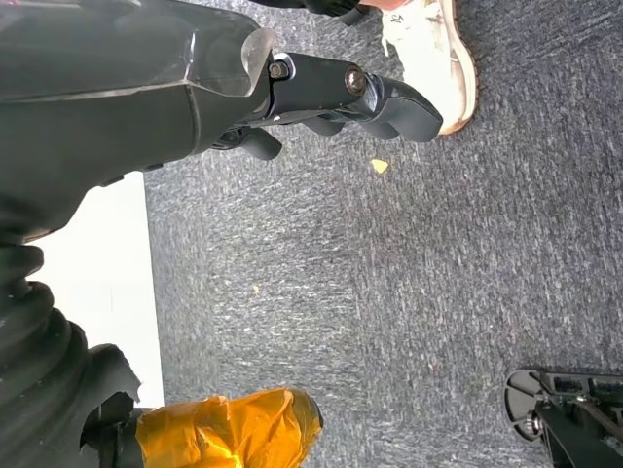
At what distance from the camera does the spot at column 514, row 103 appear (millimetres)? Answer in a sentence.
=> The distance between the lens and the spot at column 514, row 103 is 496 mm.
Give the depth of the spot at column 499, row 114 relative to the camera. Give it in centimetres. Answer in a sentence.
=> The camera sees the spot at column 499, row 114 at a depth of 50.8 cm.
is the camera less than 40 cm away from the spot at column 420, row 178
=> no
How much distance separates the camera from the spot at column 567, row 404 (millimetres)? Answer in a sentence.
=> From the viewpoint of this photo, the spot at column 567, row 404 is 436 mm away.
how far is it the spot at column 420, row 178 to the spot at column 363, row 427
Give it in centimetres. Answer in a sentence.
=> From the spot at column 420, row 178 to the spot at column 363, row 427 it is 40.1 cm.
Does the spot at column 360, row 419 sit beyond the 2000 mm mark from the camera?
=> no
